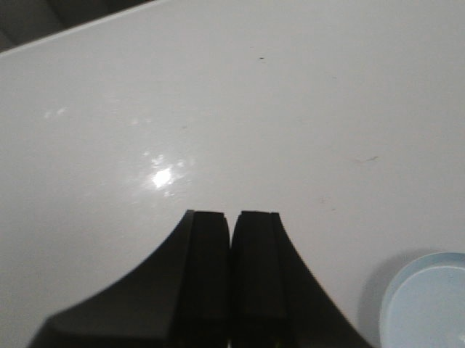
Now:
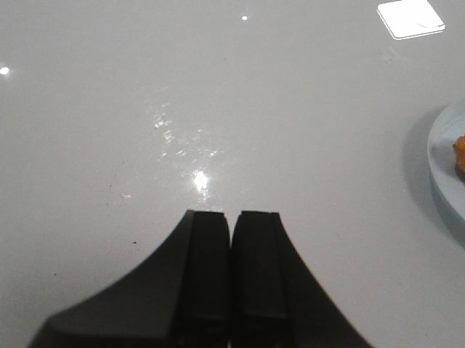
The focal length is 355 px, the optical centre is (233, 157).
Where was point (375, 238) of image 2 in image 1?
out of view
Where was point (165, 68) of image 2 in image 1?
[109, 250]
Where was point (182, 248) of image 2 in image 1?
on the gripper
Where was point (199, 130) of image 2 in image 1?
hidden
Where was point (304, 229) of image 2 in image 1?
out of view
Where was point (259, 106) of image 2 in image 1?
hidden
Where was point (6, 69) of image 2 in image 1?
out of view
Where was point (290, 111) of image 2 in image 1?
hidden
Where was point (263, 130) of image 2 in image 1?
hidden
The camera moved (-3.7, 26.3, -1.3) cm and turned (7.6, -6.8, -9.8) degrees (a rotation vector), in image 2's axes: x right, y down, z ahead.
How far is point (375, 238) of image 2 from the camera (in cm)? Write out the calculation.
Same point in image 1: out of view, so can't triangulate
Depth ≈ 31.5 cm
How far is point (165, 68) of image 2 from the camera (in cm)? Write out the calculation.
Same point in image 1: (109, 250)
Lens distortion: small
Without the rotation = (109, 250) rotated by (-7.6, 6.8, 9.8) degrees = (133, 278)
Disparity in y = 278 − 68 = 210 px
Pixels from centre = 278 − 157 = 121 px
Depth = (focal length × move down − pixels from centre × move ahead) / disparity = (355 × 26.3 − 121 × (-1.3)) / 210 = (9336.5 − (-157.3)) / 210 = 9493.8 / 210 = 45.2 cm
